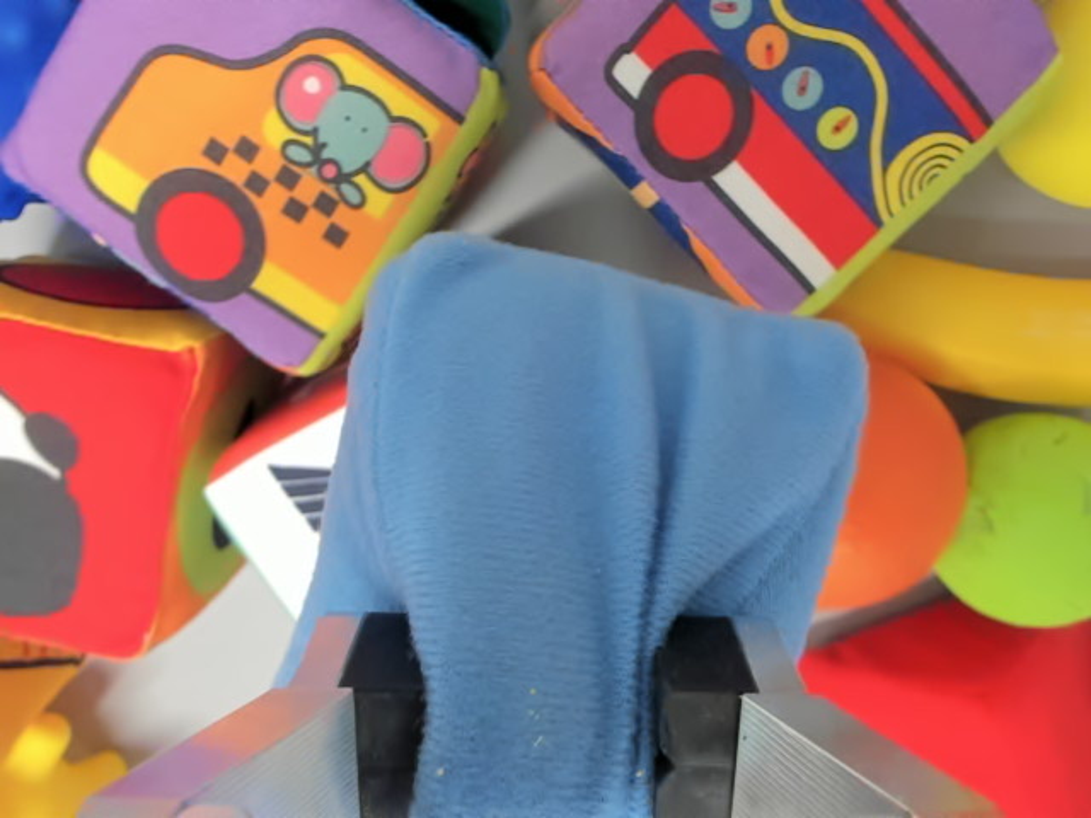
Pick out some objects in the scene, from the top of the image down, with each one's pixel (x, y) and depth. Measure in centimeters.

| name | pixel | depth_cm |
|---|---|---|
| blue plastic toy | [29, 29] | 19.1 |
| soft fabric toy cube | [785, 144] | 17.4 |
| soft fabric toy cube | [259, 161] | 17.1 |
| yellow plastic banana | [984, 333] | 22.5 |
| soft fabric toy cube | [118, 401] | 18.9 |
| soft fabric toy cube | [268, 489] | 19.7 |
| orange plastic ball | [909, 493] | 21.2 |
| yellow plastic toy | [31, 675] | 25.8 |
| yellow plastic toy | [36, 781] | 28.1 |

